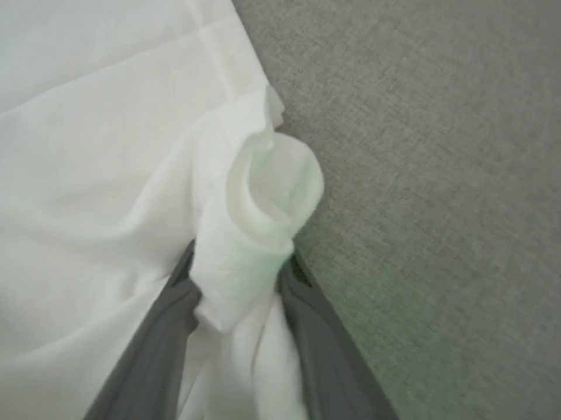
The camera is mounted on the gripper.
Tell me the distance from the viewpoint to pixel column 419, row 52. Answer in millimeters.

136 mm

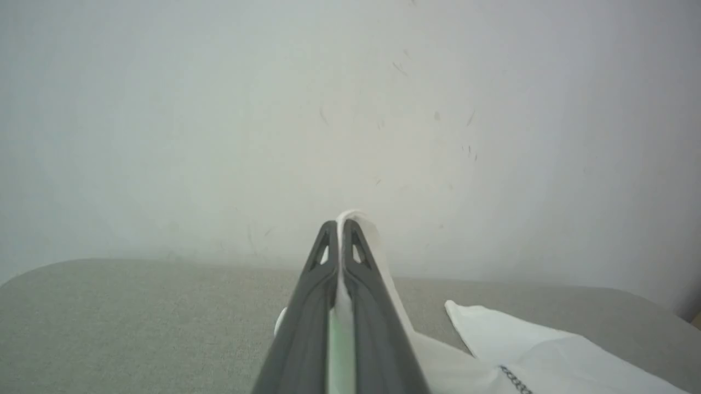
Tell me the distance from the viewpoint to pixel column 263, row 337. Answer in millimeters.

280 mm

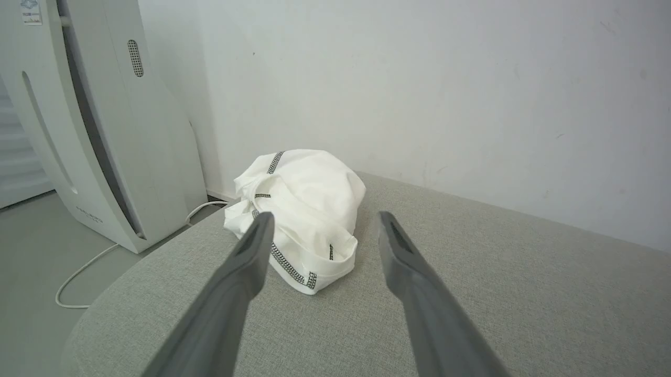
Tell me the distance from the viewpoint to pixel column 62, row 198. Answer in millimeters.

866 mm

